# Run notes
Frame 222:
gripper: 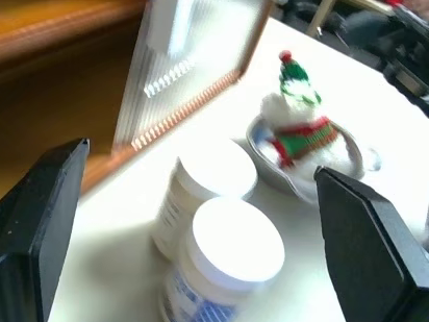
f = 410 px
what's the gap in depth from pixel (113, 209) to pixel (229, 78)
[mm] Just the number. 184
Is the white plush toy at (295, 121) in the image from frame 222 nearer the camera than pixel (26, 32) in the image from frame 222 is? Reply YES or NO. NO
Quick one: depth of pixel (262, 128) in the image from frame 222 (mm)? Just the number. 454
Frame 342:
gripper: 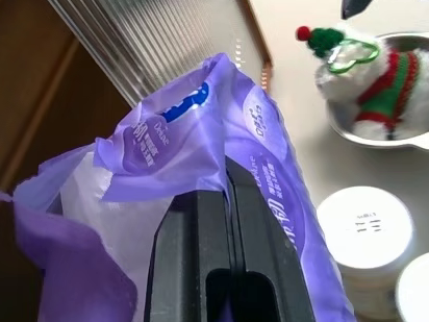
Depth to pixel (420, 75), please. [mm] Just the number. 385
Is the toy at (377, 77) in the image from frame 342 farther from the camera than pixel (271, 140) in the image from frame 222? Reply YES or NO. NO
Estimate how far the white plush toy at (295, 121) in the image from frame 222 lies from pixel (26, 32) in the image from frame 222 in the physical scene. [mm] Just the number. 284
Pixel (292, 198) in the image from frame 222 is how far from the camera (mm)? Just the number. 444
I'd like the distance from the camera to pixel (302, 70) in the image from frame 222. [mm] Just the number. 435
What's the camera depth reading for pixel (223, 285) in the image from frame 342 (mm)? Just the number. 72
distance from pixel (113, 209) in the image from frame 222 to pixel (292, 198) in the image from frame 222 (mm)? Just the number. 195
